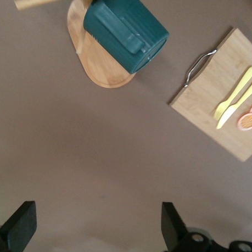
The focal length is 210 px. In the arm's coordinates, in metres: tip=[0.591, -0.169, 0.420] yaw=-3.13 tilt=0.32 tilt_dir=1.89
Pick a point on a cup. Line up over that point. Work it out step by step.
Cup: pixel (124, 32)
Where the gripper would land: (91, 96)
Error right in the picture ≈ 0.044 m
Error up in the picture ≈ 0.135 m
Picture right, in the arm's axes = (cos(yaw), sin(yaw)) = (cos(-3.13), sin(-3.13)) = (-1.000, -0.012)
Picture up, in the arm's axes = (-sin(yaw), cos(yaw)) = (0.012, -1.000)
Move = error right × picture right + error up × picture up = 0.044 × (-1.000, -0.012) + 0.135 × (0.012, -1.000) = (-0.042, -0.136) m
New position = tip + move = (0.591, -0.169) + (-0.042, -0.136) = (0.549, -0.305) m
Length of the move = √((-0.042)² + (-0.136)²) = 0.142 m
Lined up already (within 0.02 m)? 0.142 ≥ 0.02, so no
